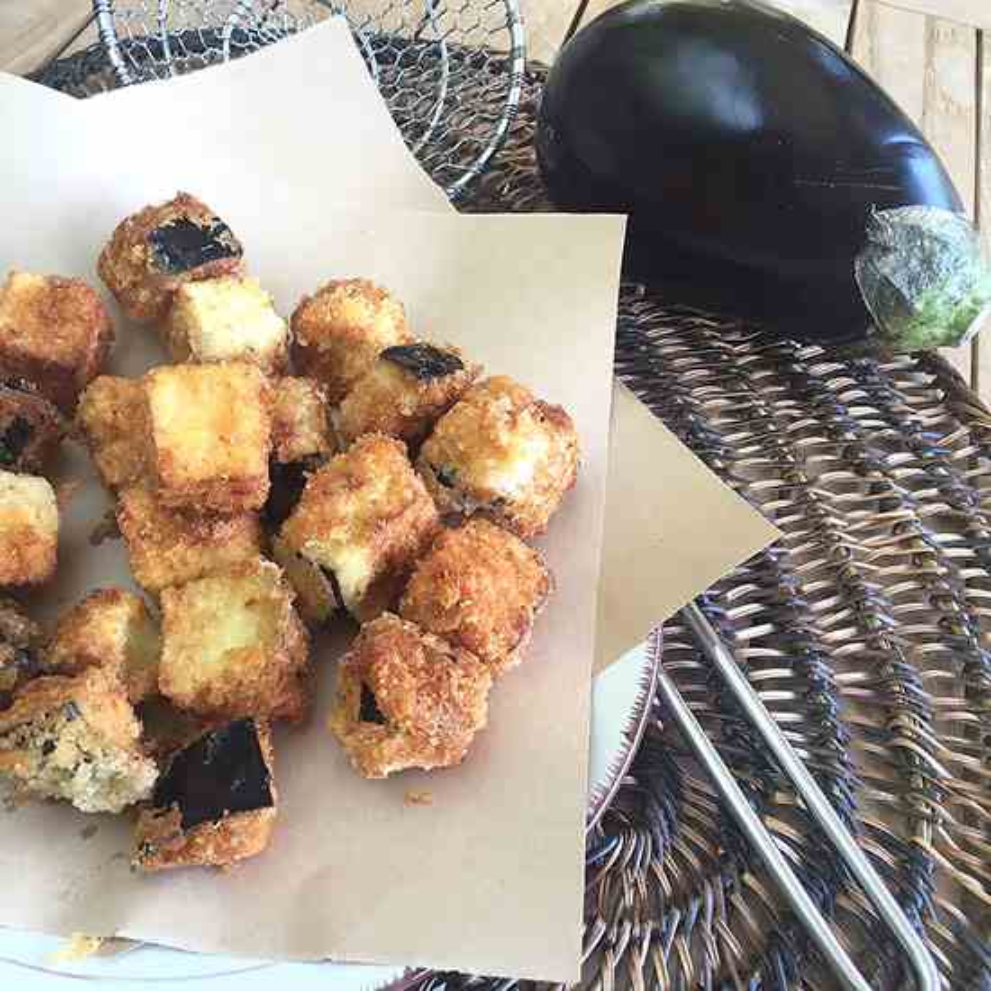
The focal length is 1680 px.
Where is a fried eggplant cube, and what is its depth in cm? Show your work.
Pixel: (361, 528)
Opposite edges: (325, 613), (391, 438)
Size in the image = √((391 - 325)² + (613 - 438)²) = 187 px
True size ≈ 3.9 cm
Distance from the camera = focal length × true size / size in the image = 1680 × 3.9 / 187 = 35.0 cm
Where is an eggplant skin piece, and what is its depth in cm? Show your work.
Pixel: (217, 777)
Opposite edges: (154, 806), (262, 752)
Size in the image = √((262 - 154)² + (806 - 752)²) = 121 px
True size ≈ 2.3 cm
Distance from the camera = focal length × true size / size in the image = 1680 × 2.3 / 121 = 31.9 cm
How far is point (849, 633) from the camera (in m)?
0.392
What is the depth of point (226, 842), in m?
0.316
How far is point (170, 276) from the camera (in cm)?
38.4
